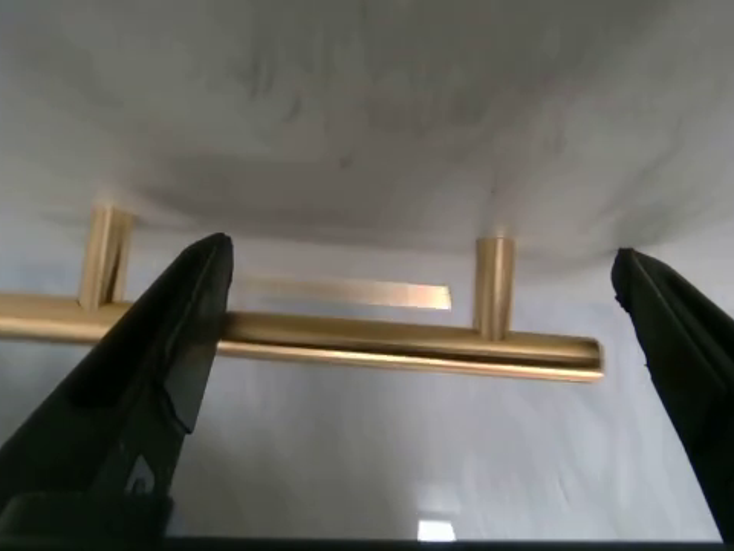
Along the camera's viewing axis, point (525, 521) is 53 centimeters out.
Point (636, 446) is at a depth of 53 centimeters.
The camera depth at point (211, 453) is 54 centimeters.
The camera depth at point (246, 449) is 54 centimeters.
